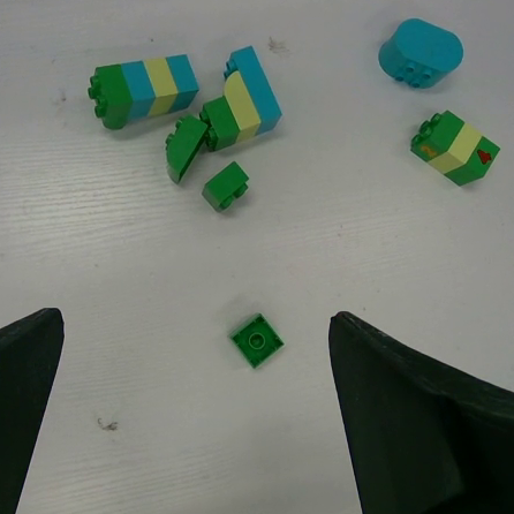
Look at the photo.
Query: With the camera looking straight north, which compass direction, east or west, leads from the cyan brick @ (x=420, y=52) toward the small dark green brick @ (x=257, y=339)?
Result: west
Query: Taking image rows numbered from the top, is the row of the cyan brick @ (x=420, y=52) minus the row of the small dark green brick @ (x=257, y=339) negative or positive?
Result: negative
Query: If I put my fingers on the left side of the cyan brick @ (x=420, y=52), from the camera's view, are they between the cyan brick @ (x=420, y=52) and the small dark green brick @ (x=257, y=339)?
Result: yes
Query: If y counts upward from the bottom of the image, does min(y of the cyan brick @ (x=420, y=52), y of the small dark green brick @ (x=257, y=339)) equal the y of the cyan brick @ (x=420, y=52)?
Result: no
